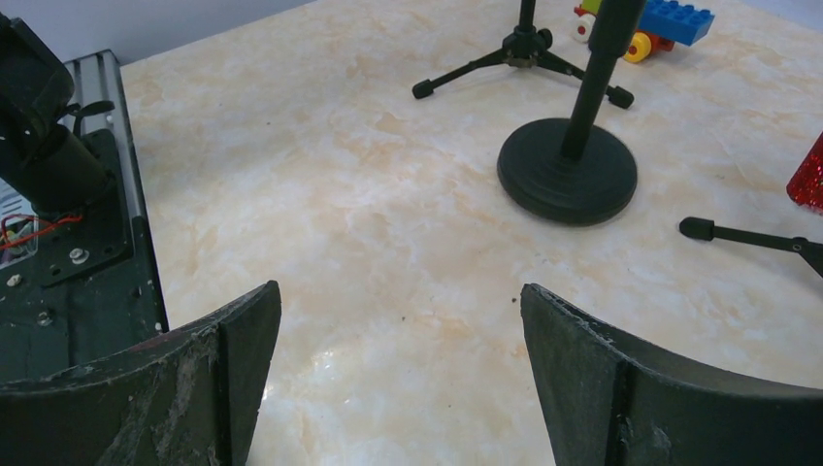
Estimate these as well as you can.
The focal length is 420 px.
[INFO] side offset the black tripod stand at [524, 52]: right by 12.2 cm
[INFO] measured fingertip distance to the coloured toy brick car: 43.5 cm
